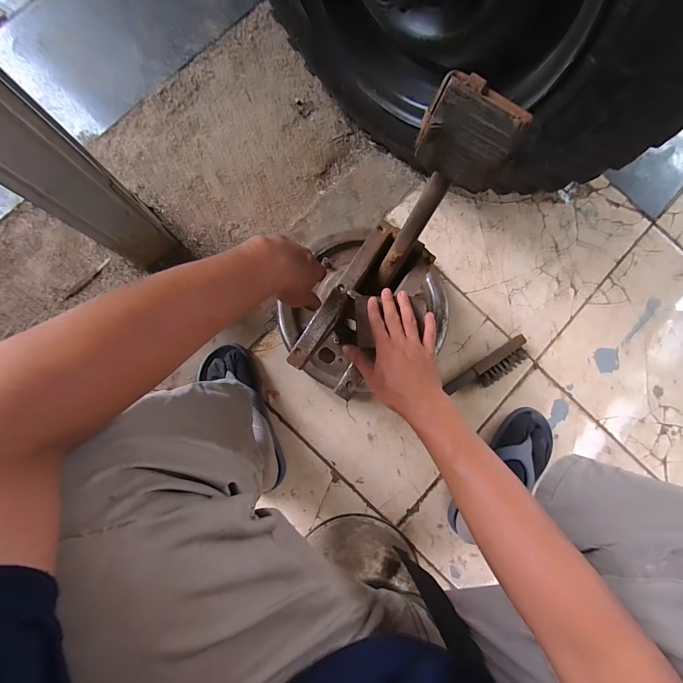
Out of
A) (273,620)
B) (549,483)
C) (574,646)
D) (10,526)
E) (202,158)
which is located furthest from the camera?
(202,158)

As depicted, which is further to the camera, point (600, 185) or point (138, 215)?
point (600, 185)

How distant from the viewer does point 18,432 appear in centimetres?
12.7

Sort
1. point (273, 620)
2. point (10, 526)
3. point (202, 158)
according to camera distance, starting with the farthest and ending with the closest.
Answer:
point (202, 158) > point (273, 620) > point (10, 526)

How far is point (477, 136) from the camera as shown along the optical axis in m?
0.322

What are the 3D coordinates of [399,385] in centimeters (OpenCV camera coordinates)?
(6.7, 5.1, 39.5)

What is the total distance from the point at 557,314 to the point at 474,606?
535 millimetres

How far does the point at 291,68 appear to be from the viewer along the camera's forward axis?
696mm

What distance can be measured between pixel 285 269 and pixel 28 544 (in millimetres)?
240

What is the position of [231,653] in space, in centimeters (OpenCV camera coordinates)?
(-5.9, 16.8, 18.4)

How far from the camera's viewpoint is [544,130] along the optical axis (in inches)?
16.03

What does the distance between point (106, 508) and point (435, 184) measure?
16.63 inches

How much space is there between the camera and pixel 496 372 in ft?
2.028

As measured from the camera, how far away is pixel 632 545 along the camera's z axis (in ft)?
1.107

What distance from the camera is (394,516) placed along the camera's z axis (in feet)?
1.976

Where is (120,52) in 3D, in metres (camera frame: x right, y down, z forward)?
(-0.435, -0.568, 0.673)

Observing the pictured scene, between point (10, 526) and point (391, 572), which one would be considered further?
point (391, 572)

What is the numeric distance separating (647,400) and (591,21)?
663 millimetres

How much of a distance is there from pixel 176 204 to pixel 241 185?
12.6 centimetres

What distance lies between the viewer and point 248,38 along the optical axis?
688 mm

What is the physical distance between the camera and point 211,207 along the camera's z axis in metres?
0.649

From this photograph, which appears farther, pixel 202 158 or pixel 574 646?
pixel 202 158

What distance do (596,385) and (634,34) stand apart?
22.51 inches
